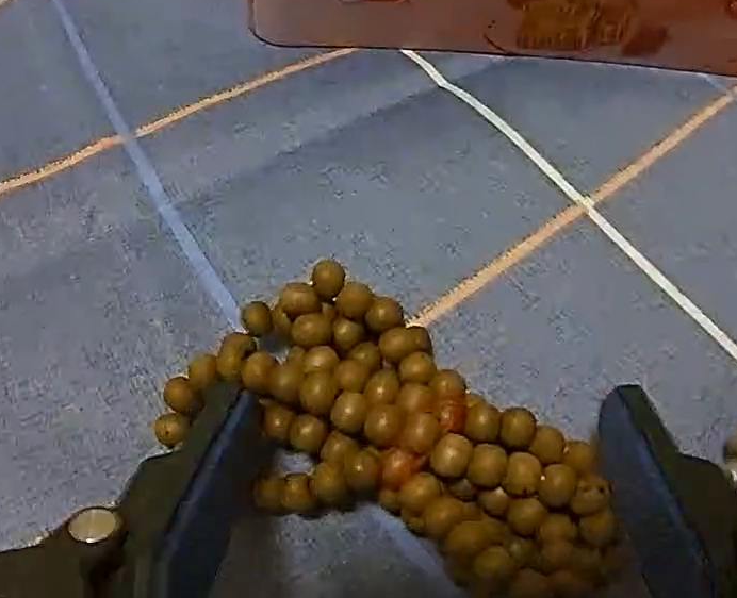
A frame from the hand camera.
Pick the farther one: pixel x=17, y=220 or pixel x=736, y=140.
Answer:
Pixel x=736, y=140
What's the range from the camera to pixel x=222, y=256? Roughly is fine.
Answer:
About 15 cm
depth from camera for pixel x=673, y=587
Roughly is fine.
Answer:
About 8 cm
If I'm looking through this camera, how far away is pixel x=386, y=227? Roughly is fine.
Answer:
About 16 cm
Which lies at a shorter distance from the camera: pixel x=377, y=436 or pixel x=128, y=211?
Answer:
Pixel x=377, y=436
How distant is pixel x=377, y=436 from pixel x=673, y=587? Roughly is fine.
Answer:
About 6 cm
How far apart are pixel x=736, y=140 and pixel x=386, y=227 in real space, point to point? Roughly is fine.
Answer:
About 12 cm
